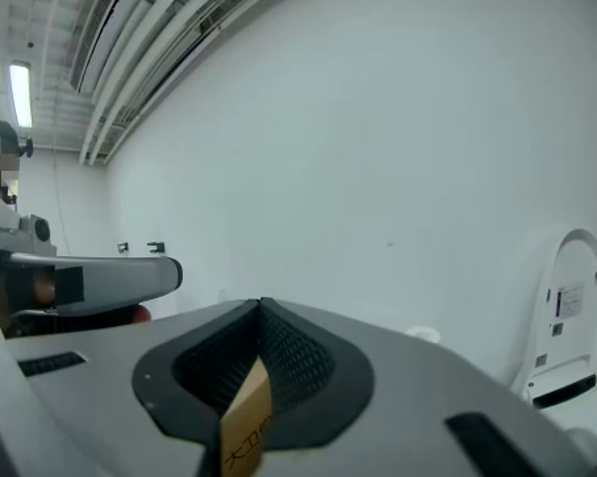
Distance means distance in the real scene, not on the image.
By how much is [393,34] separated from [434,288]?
1020 millimetres

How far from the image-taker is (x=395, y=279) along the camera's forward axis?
746mm

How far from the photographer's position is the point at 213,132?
105.4cm

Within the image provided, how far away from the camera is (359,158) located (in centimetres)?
73.0

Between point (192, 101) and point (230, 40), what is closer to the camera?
point (230, 40)

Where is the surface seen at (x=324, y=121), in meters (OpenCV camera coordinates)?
(0.123, -0.490, 0.759)

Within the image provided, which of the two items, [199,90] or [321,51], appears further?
[199,90]

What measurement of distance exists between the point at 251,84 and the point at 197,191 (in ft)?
2.487

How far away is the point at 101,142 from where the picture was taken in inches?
66.85

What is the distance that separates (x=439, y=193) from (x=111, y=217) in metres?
3.858

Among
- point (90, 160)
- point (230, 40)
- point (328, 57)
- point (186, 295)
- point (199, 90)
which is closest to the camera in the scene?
point (328, 57)

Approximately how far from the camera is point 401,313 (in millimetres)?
750

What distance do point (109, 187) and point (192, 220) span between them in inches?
102.94

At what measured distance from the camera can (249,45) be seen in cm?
84.1

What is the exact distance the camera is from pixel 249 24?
2.670 ft

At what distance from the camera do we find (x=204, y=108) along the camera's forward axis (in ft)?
3.519

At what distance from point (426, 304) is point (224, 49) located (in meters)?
1.837

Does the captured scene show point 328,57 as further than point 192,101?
No

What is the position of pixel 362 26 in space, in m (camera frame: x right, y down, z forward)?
(0.337, -0.916, 0.587)

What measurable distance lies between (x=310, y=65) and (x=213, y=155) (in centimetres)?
76.1

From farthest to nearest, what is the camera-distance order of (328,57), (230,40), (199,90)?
(199,90), (230,40), (328,57)

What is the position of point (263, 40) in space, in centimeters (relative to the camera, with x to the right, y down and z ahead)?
(-15.9, -113.9, 79.5)

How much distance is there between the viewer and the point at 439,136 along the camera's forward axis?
591 mm
